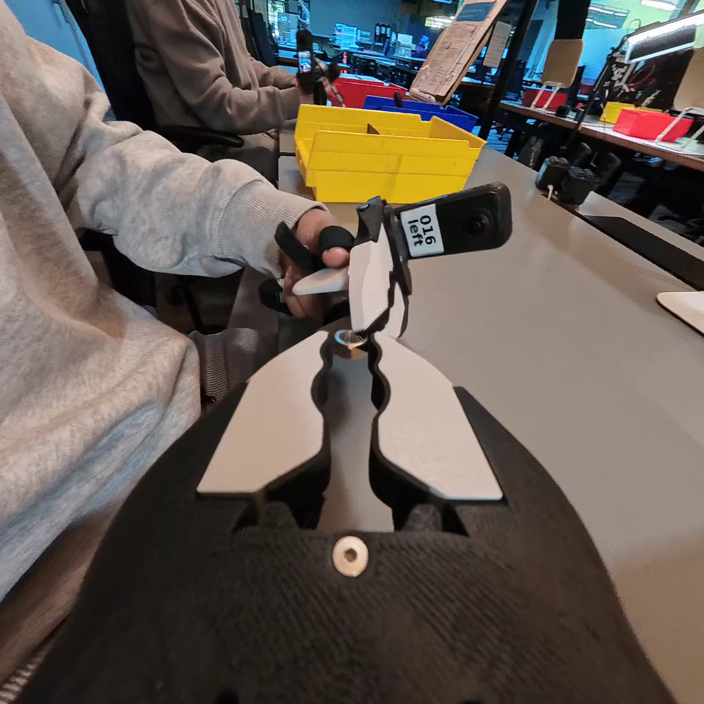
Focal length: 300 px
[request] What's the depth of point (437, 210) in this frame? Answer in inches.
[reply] It's 9.0 in away.
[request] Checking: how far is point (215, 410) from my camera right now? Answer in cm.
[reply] About 8.5 cm.
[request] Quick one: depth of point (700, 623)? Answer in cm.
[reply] 15.6 cm.
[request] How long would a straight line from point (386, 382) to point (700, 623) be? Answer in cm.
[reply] Looks like 22.5 cm.
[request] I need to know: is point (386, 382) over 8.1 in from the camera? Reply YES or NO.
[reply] NO
